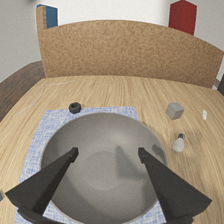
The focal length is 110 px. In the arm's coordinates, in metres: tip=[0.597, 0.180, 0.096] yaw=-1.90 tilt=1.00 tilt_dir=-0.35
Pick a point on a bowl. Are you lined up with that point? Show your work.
Bowl: at (104, 169)
Going straight down, the gripper lands at: (109, 173)
Error right in the image ≈ -0.010 m
Error up in the image ≈ 0.008 m
Image right, in the arm's axes = (cos(yaw), sin(yaw)) = (cos(-1.90), sin(-1.90)) = (-0.323, -0.946)
Image up, in the arm's axes = (-sin(yaw), cos(yaw)) = (0.946, -0.323)
Move = error right × image right + error up × image up = -0.010 × (-0.323, -0.946) + 0.008 × (0.946, -0.323) = (0.011, 0.007) m
Target = tip + move = (0.597, 0.180) + (0.011, 0.007) = (0.608, 0.187) m
Length of the move = √(0.011² + 0.007²) = 0.013 m
Lined up (within 0.02 m)? 0.013 < 0.02, so yes
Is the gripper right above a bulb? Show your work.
Bulb: at (179, 144)
Going straight down, the gripper lands at: (109, 173)
Error right in the image ≈ 0.142 m
Error up in the image ≈ 0.041 m
Image right, in the arm's axes = (cos(yaw), sin(yaw)) = (cos(-1.90), sin(-1.90)) = (-0.323, -0.946)
Image up, in the arm's axes = (-sin(yaw), cos(yaw)) = (0.946, -0.323)
Move = error right × image right + error up × image up = 0.142 × (-0.323, -0.946) + 0.041 × (0.946, -0.323) = (-0.007, -0.148) m
Target = tip + move = (0.597, 0.180) + (-0.007, -0.148) = (0.590, 0.032) m
Length of the move = √((-0.007)² + (-0.148)²) = 0.148 m
Lined up (within 0.02 m)? 0.148 ≥ 0.02, so no
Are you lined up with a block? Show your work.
Block: at (174, 111)
Going straight down, the gripper lands at: (109, 173)
Error right in the image ≈ 0.173 m
Error up in the image ≈ 0.144 m
Image right, in the arm's axes = (cos(yaw), sin(yaw)) = (cos(-1.90), sin(-1.90)) = (-0.323, -0.946)
Image up, in the arm's axes = (-sin(yaw), cos(yaw)) = (0.946, -0.323)
Move = error right × image right + error up × image up = 0.173 × (-0.323, -0.946) + 0.144 × (0.946, -0.323) = (0.080, -0.210) m
Target = tip + move = (0.597, 0.180) + (0.080, -0.210) = (0.677, -0.030) m
Length of the move = √(0.080² + (-0.210)²) = 0.225 m
Lined up (within 0.02 m)? 0.225 ≥ 0.02, so no
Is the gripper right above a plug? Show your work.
Plug: at (204, 114)
Going straight down, the gripper lands at: (109, 173)
Error right in the image ≈ 0.320 m
Error up in the image ≈ 0.151 m
Image right, in the arm's axes = (cos(yaw), sin(yaw)) = (cos(-1.90), sin(-1.90)) = (-0.323, -0.946)
Image up, in the arm's axes = (-sin(yaw), cos(yaw)) = (0.946, -0.323)
Move = error right × image right + error up × image up = 0.320 × (-0.323, -0.946) + 0.151 × (0.946, -0.323) = (0.039, -0.351) m
Target = tip + move = (0.597, 0.180) + (0.039, -0.351) = (0.636, -0.171) m
Length of the move = √(0.039² + (-0.351)²) = 0.353 m
Lined up (within 0.02 m)? 0.353 ≥ 0.02, so no
